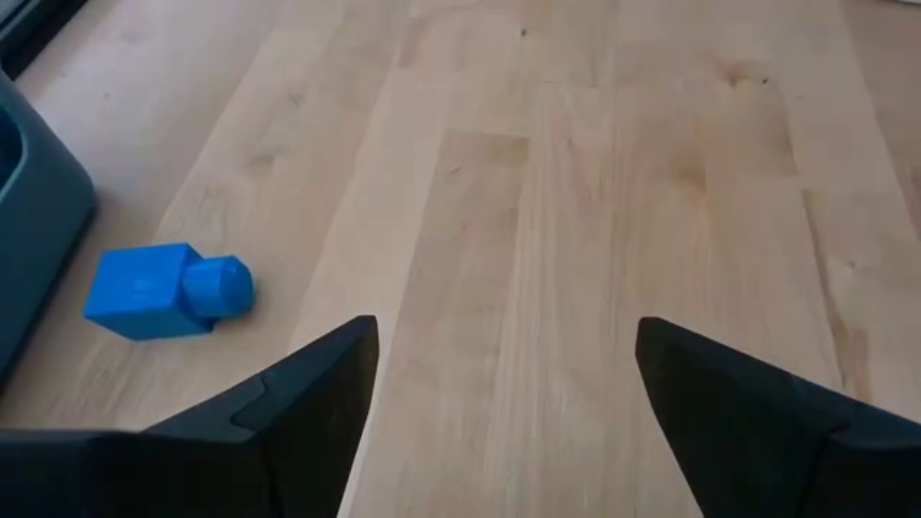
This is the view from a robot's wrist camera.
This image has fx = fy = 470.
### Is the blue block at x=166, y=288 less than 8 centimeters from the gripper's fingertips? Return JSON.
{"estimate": false}

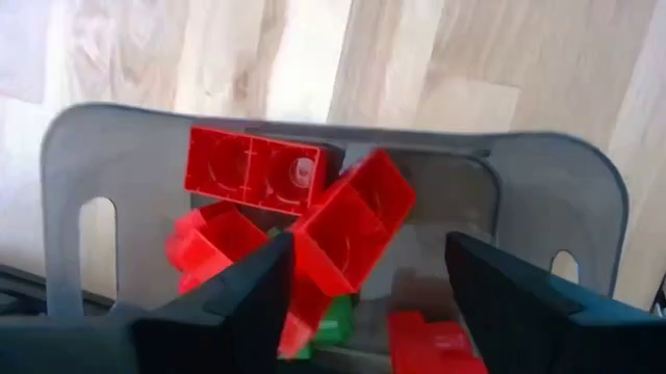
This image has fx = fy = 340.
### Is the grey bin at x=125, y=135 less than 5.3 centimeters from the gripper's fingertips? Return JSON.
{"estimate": false}

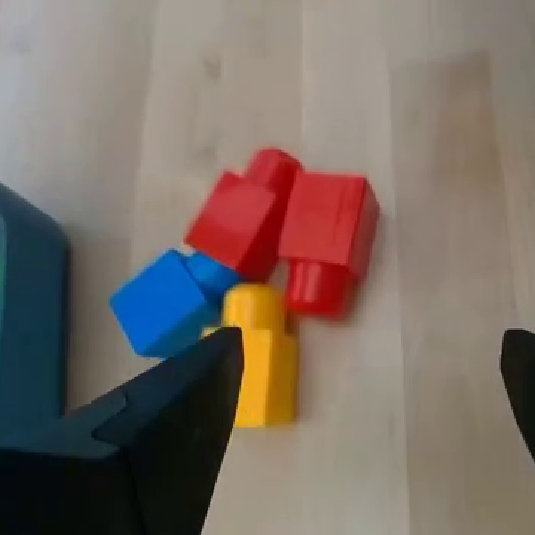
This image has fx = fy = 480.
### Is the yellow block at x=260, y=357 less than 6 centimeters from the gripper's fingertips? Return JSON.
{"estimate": false}

